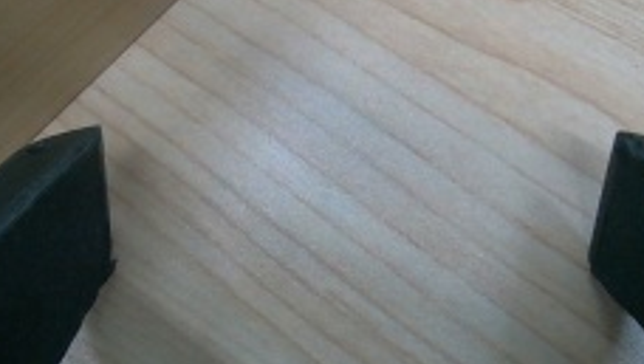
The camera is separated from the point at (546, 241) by 10.6 cm.
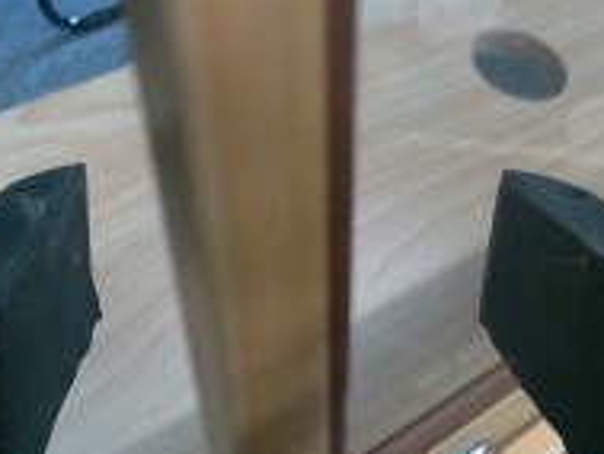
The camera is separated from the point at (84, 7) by 112.9 cm.
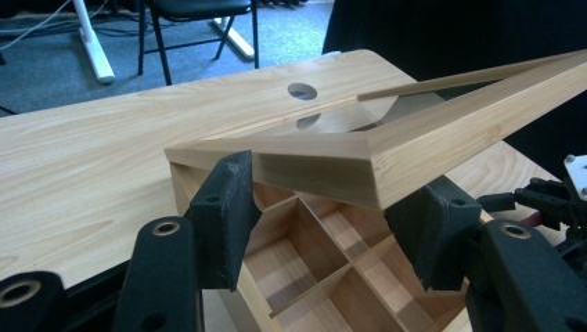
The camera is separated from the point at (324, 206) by 33.0 cm.
